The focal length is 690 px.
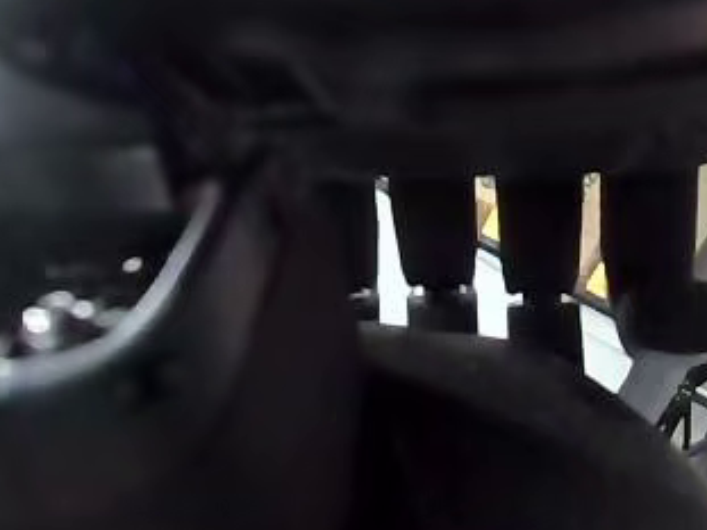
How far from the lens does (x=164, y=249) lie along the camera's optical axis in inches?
2.57

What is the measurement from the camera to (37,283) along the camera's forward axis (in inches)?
2.61

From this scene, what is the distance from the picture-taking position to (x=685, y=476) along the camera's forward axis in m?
0.065

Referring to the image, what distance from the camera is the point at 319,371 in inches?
2.71

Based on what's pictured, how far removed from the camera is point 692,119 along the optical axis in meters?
0.062

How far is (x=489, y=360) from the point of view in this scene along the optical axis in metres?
0.080

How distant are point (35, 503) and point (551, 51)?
0.184 ft

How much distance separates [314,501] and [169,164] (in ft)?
0.111

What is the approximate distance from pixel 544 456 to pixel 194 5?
0.051 meters

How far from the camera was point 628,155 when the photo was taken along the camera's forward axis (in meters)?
0.070

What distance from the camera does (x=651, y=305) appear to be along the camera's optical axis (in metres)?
0.112

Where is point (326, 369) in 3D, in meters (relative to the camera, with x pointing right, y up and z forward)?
(-0.003, -0.011, 0.069)

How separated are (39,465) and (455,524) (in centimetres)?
3.6

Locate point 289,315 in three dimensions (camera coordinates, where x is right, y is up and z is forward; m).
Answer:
(-0.006, -0.005, 0.065)

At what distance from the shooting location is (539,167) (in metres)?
0.073

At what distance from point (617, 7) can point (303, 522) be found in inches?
2.03

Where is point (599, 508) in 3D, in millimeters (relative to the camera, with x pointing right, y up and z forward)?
(23, -23, 61)
